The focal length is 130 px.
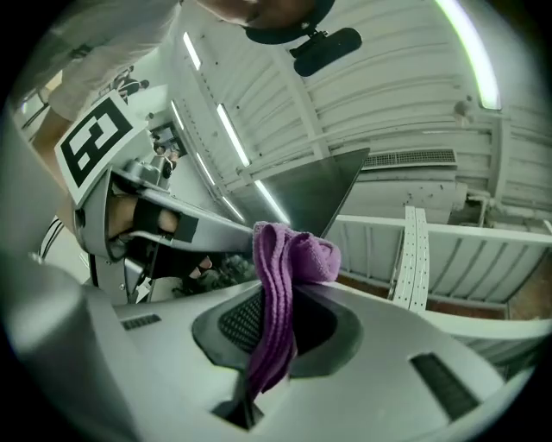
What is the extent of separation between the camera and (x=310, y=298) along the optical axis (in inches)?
3.09

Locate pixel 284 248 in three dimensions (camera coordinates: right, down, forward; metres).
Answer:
(0.003, 0.023, 0.100)

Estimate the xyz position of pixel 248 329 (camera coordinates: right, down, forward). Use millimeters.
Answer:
(-22, 79, 75)

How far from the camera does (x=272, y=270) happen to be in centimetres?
9.4

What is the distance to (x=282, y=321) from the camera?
3.24 inches

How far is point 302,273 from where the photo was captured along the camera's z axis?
0.326 feet

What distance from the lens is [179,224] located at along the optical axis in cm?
8.1

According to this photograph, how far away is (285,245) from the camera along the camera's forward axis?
0.101 m

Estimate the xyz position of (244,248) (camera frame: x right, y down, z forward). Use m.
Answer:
(-0.036, 0.030, 0.127)

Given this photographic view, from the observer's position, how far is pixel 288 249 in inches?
3.96

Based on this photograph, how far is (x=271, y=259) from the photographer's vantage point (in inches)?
3.80

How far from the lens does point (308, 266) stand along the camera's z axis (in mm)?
97
